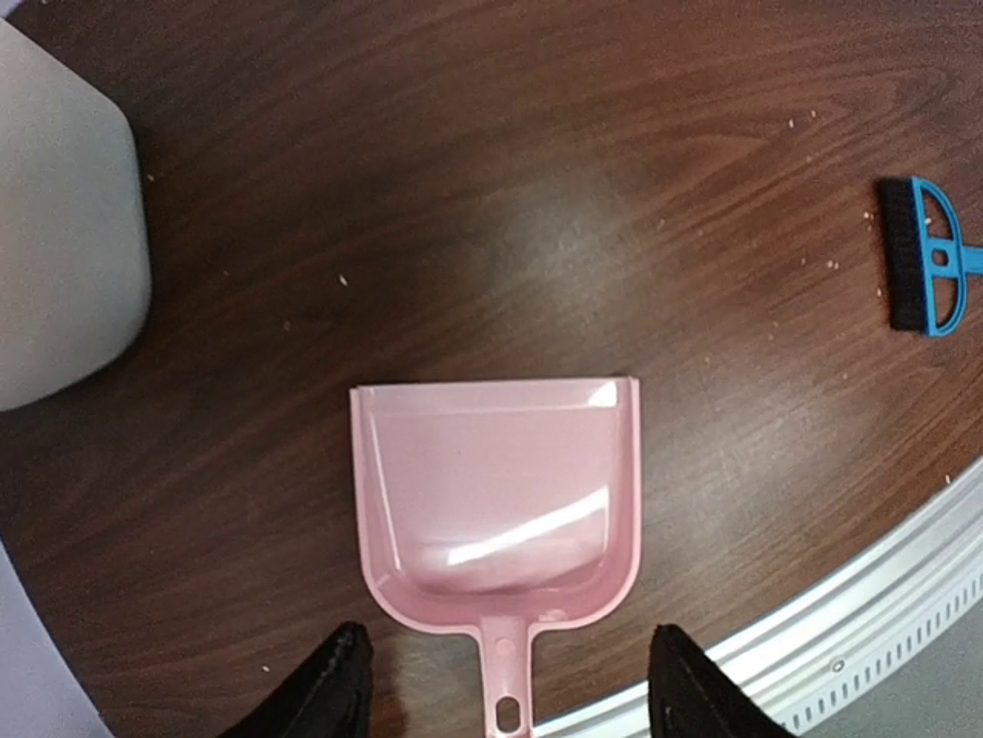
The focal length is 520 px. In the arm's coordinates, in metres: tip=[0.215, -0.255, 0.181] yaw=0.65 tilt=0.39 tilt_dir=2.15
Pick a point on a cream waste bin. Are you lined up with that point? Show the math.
Cream waste bin: pixel (62, 248)
Going straight down, the gripper lands at: (499, 475)
Error right in the image ≈ -0.201 m
Error up in the image ≈ 0.111 m
Image right, in the arm's axes = (cos(yaw), sin(yaw)) = (cos(0.65), sin(0.65)) = (0.796, 0.605)
Image up, in the arm's axes = (-sin(yaw), cos(yaw)) = (-0.605, 0.796)
Move = error right × image right + error up × image up = -0.201 × (0.796, 0.605) + 0.111 × (-0.605, 0.796) = (-0.227, -0.033) m
New position = tip + move = (0.215, -0.255) + (-0.227, -0.033) = (-0.012, -0.288) m
Length of the move = √((-0.227)² + (-0.033)²) = 0.229 m
Lined up (within 0.02 m)? 0.229 ≥ 0.02, so no
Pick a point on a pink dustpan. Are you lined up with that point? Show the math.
Pink dustpan: pixel (492, 492)
Going straight down, the gripper lands at: (499, 475)
Error right in the image ≈ -0.004 m
Error up in the image ≈ -0.010 m
Image right, in the arm's axes = (cos(yaw), sin(yaw)) = (cos(0.65), sin(0.65)) = (0.796, 0.605)
Image up, in the arm's axes = (-sin(yaw), cos(yaw)) = (-0.605, 0.796)
Move = error right × image right + error up × image up = -0.004 × (0.796, 0.605) + (-0.010) × (-0.605, 0.796) = (0.003, -0.010) m
New position = tip + move = (0.215, -0.255) + (0.003, -0.010) = (0.218, -0.265) m
Length of the move = √(0.003² + (-0.010)²) = 0.010 m
Lined up (within 0.02 m)? 0.010 < 0.02, so yes
